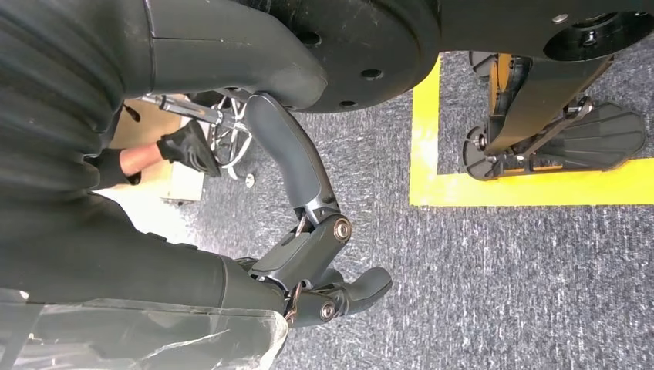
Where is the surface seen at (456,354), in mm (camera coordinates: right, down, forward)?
(219, 288, 580)

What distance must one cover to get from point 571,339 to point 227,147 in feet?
3.02

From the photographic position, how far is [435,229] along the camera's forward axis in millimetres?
642

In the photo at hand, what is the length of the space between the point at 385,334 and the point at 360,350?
0.230ft

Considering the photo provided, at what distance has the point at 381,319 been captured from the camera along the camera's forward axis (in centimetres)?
68.1

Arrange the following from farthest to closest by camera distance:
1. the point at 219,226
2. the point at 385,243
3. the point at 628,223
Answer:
the point at 219,226, the point at 385,243, the point at 628,223

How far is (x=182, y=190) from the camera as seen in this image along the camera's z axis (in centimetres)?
110.4

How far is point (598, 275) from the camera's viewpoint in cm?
48.3

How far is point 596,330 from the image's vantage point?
47.5 centimetres

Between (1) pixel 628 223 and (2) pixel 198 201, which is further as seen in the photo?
(2) pixel 198 201

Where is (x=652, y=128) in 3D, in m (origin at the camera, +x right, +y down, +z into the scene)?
(0.454, -0.078, 0.477)

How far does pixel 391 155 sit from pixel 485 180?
198 mm

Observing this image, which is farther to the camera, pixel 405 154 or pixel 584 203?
pixel 405 154

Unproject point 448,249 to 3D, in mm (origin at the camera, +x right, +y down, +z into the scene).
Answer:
(218, 117, 619)

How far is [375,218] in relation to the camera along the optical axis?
728 mm

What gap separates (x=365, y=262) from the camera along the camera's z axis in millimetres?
727

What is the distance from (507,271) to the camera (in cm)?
55.4

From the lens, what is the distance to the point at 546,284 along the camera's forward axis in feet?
1.70

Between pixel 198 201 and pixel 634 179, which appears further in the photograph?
pixel 198 201

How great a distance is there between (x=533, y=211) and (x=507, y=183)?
60mm

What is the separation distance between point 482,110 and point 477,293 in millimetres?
321

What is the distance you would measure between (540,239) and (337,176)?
1.397ft

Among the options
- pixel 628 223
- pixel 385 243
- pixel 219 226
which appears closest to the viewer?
pixel 628 223
